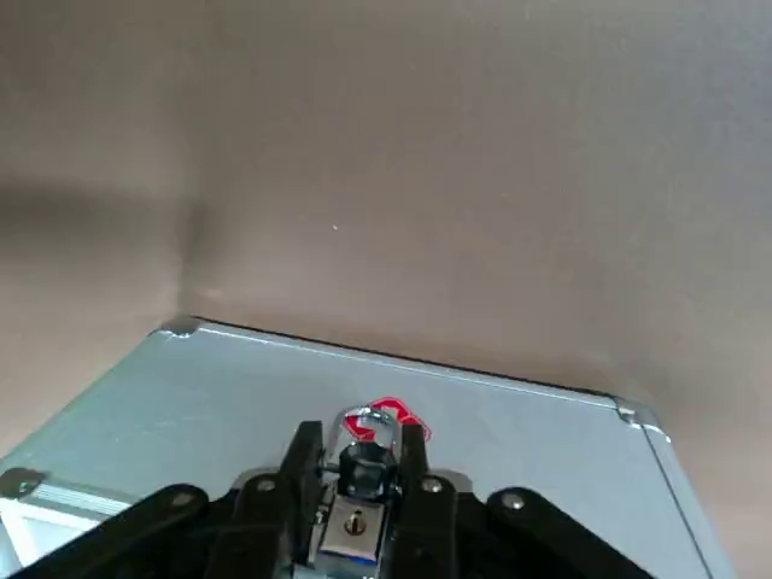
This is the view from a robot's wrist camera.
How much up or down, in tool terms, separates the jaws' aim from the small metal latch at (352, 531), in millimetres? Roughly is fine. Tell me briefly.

That's 8 mm down, gripper frame.

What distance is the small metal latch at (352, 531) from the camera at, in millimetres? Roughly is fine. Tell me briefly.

Looks like 124 mm.

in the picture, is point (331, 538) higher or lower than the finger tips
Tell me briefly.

Point (331, 538) is lower in the picture.

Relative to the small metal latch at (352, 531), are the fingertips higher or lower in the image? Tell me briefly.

In the image, the fingertips appear higher than the small metal latch at (352, 531).

